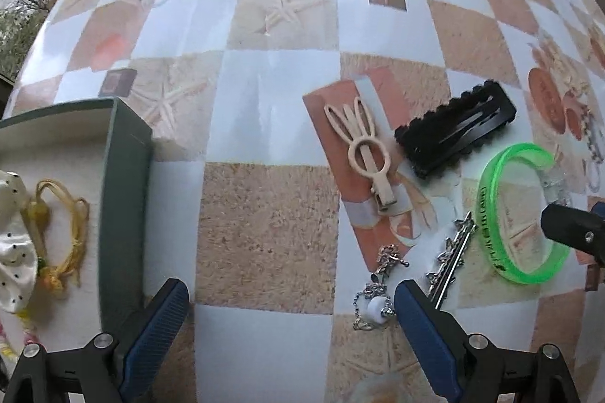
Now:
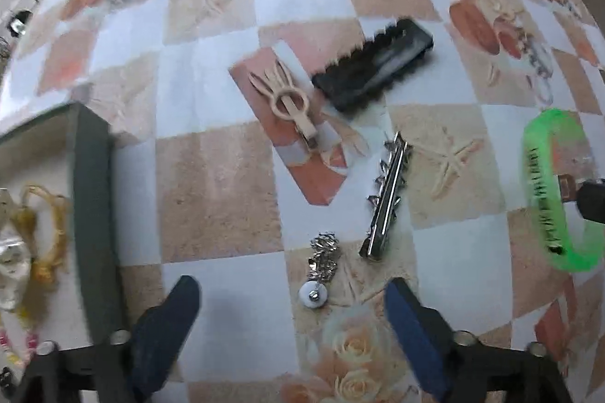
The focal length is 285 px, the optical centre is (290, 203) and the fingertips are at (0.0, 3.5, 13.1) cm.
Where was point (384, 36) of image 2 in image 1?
[471, 97]
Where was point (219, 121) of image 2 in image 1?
[284, 156]
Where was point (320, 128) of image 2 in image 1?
[395, 191]
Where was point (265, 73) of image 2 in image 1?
[344, 111]
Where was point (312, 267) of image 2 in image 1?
[356, 333]
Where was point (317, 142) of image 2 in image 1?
[390, 206]
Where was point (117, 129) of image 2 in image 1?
[159, 135]
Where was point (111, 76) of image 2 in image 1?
[158, 68]
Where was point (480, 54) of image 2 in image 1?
[549, 132]
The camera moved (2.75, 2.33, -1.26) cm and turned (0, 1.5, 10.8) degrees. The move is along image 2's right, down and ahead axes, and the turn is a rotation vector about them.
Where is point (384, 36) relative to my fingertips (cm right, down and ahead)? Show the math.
In image 1: (471, 97)
Lens distortion: too large to triangulate
Depth ≈ 14.0 cm
Right of the camera ≈ 5.5 cm
Down from the camera ≈ -9.8 cm
From the fingertips = (right, down, depth) − fingertips = (5.5, -9.8, 14.0) − (0.0, 3.5, 13.1) = (5.5, -13.3, 0.9) cm
Between the fingers? no
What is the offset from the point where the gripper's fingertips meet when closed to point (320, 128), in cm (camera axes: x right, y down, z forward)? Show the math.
In image 1: (395, 191)
Lens distortion: small
Without the rotation = (395, 191) rotated by (0, -1.5, -10.8) degrees = (383, 173)
Parallax in x = 383 − 320 = 63 px
Pixels from centre = 383 − 290 = 93 px
Depth = (focal length × move right − pixels from centre × move ahead) ÷ parallax = (285 × 2.75 − 93 × (-1.26)) ÷ 63 = (783.75 − (-117.18)) ÷ 63 = 900.93 ÷ 63 = 14.3 cm
Right of the camera ≈ 1.6 cm
Down from the camera ≈ -3.9 cm
From the fingertips = (right, down, depth) − fingertips = (1.6, -3.9, 14.3) − (0.0, 3.5, 13.1) = (1.6, -7.4, 1.2) cm
Between the fingers? no
